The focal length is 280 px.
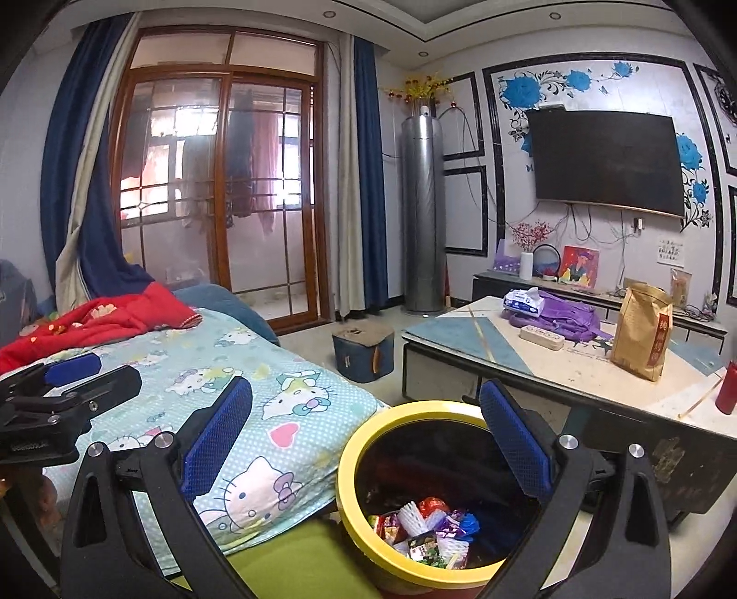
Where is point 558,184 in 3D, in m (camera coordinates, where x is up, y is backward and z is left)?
(0.865, -1.573, -1.405)

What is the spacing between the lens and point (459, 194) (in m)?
2.344

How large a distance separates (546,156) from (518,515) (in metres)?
2.231

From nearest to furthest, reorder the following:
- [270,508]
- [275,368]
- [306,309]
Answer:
[270,508]
[275,368]
[306,309]

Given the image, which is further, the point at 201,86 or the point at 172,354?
the point at 201,86

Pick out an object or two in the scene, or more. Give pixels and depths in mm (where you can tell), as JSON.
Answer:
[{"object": "brown paper bag", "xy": [645, 337]}, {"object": "small stool", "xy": [364, 350], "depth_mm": 1381}, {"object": "red bottle", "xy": [728, 387]}, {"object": "power strip", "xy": [541, 337], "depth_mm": 774}, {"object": "red garment", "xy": [97, 323]}, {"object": "tissue pack", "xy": [523, 300], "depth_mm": 956}]

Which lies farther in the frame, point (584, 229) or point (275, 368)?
point (584, 229)

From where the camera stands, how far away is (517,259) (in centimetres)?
196.2

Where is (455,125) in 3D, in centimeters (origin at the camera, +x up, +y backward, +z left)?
(166.5, -218.3, -83.8)

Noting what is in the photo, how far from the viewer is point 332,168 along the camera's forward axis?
2080 mm

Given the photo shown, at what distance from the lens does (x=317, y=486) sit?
263 mm

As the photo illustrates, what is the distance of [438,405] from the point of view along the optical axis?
38.0cm

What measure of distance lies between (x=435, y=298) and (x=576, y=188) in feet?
5.070

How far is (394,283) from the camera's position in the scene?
266.0cm

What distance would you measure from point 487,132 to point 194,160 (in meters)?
2.363

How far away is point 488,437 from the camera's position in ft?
1.150

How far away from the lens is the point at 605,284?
1480 millimetres

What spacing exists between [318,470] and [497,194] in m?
2.410
